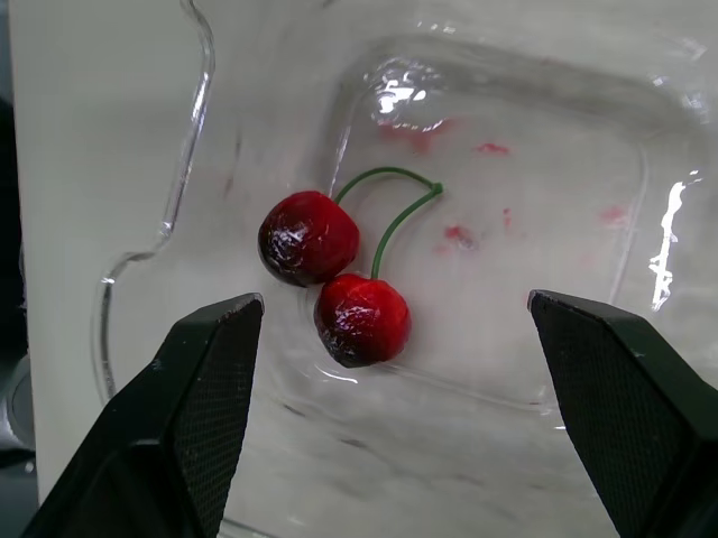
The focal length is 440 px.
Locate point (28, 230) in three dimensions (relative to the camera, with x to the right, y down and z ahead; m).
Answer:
(-0.128, -0.016, 0.168)

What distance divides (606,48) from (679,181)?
4.8 cm

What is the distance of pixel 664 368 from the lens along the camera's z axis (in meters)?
0.064

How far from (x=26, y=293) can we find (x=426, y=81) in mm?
171

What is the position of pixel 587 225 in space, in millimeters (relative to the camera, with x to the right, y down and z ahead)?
(75, -15, 144)

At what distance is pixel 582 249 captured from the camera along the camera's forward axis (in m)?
0.144

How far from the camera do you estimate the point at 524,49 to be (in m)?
0.143

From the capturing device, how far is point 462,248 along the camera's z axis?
150mm

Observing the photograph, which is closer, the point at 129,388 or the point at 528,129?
the point at 129,388

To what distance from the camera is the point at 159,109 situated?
6.16 inches

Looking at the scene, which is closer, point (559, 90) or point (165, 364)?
point (165, 364)

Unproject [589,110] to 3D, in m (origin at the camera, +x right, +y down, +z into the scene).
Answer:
(0.075, -0.053, 0.143)

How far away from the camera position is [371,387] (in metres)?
0.155

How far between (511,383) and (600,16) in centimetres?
11.9

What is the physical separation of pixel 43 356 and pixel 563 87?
0.705 feet

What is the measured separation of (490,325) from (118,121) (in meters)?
0.153

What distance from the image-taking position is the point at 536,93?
14.5 cm

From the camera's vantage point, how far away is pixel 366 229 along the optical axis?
0.506 ft

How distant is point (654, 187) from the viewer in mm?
140

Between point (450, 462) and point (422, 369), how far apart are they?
3.2cm

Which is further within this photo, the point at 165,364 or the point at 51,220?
the point at 51,220
